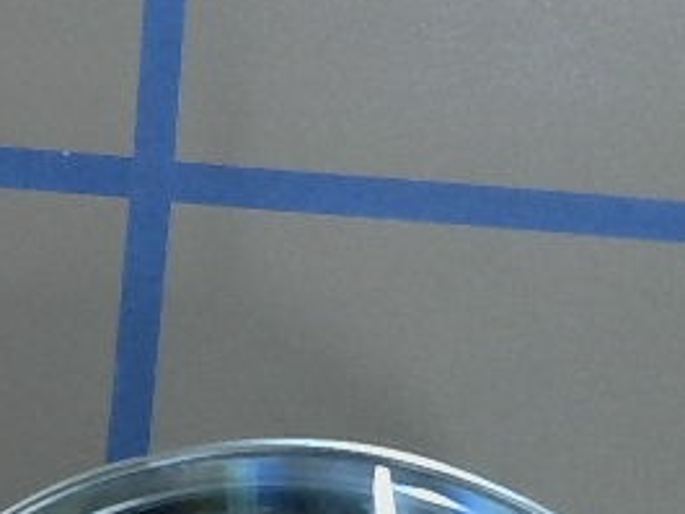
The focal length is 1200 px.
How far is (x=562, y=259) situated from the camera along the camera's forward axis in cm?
29.7

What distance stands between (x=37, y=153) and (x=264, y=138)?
54mm

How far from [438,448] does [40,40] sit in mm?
136

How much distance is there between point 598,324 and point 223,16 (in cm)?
11.6

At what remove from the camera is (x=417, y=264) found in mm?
292

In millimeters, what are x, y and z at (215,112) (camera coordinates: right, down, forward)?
(-30, -35, 292)

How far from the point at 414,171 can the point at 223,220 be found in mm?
47

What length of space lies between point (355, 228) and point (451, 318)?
0.031m

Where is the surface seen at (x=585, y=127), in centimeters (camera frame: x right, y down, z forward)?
(5.7, -3.0, 30.3)

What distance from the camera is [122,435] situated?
10.81 inches

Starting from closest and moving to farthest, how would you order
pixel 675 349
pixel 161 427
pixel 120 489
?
pixel 120 489
pixel 161 427
pixel 675 349

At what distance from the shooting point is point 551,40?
30.6cm

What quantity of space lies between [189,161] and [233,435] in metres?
0.066

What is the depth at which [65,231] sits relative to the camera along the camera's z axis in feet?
0.925

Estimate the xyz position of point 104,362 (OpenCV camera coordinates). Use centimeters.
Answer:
(-5.6, 2.4, 27.7)

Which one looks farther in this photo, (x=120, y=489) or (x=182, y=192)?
(x=182, y=192)

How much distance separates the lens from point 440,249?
0.293 meters

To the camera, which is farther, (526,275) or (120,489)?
(526,275)

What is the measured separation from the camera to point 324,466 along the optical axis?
23.0cm

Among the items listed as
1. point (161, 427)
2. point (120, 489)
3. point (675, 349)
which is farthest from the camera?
point (675, 349)

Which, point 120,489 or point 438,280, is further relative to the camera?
point 438,280

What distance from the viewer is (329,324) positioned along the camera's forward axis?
28.6 cm

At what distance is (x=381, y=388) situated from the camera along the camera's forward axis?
0.285 meters
